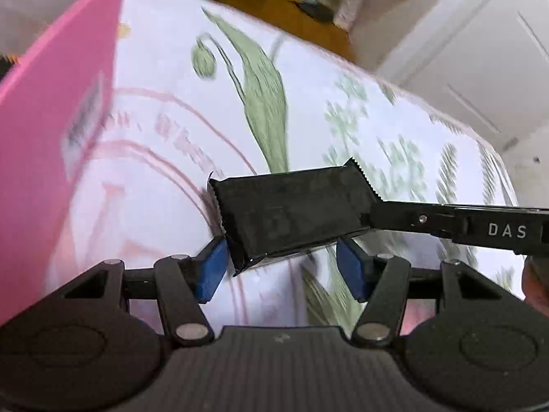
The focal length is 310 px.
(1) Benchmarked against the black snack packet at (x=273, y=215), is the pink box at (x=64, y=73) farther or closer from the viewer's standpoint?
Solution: Closer
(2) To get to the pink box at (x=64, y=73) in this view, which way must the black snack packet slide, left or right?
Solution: Left
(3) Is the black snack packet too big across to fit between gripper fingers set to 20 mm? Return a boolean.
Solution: True
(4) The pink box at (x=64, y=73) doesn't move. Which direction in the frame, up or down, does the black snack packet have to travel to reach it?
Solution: Up
